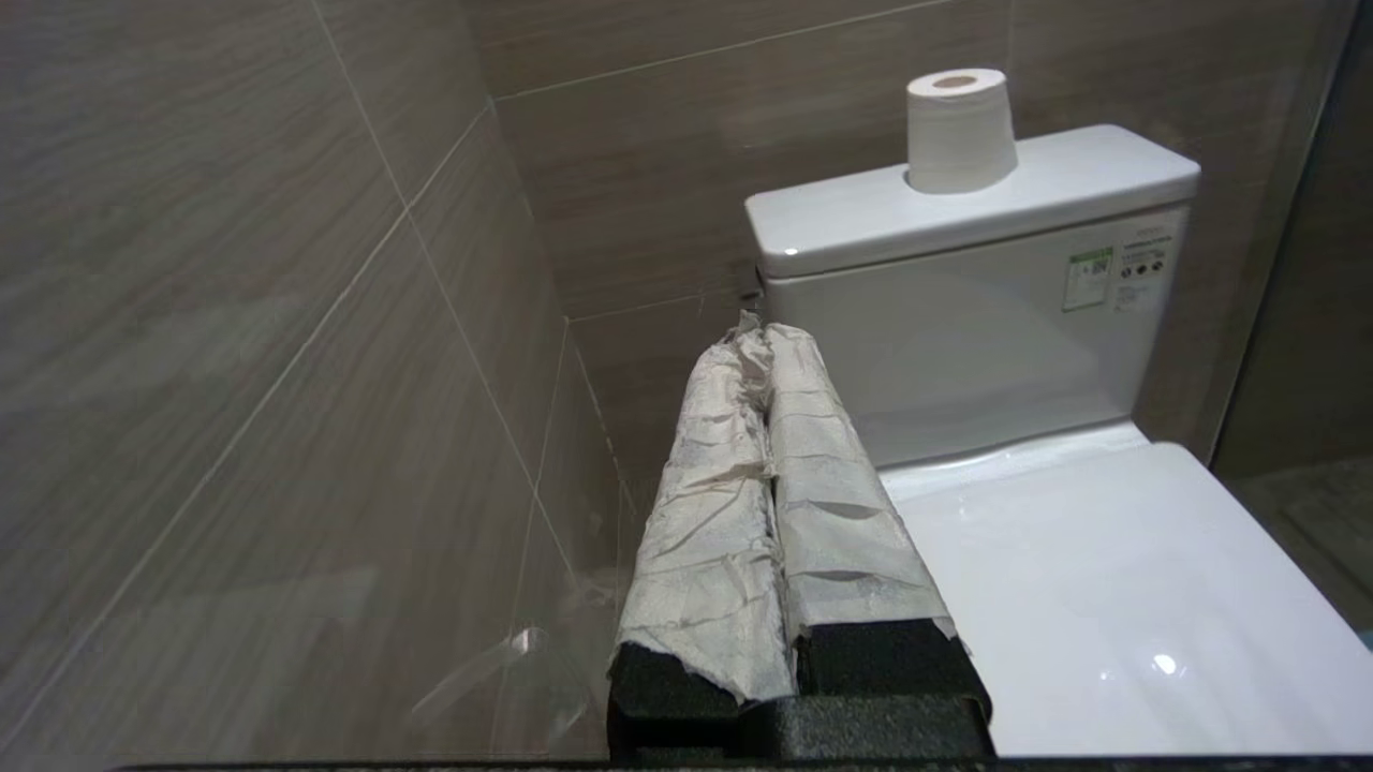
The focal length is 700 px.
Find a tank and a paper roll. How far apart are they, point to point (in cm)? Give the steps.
Tank: pixel (965, 323), depth ≈ 71.6 cm
Paper roll: pixel (958, 132), depth ≈ 68.3 cm
Difference across the image ≈ 18.6 cm
Depth difference = 71.6 − 68.3 = 3.3 cm
Total distance = √(difference across the image² + depth difference²) = √(18.6² + 3.3²) = 18.9 cm
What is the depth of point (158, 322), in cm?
27.4
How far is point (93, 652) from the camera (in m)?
0.23
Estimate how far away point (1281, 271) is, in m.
0.94
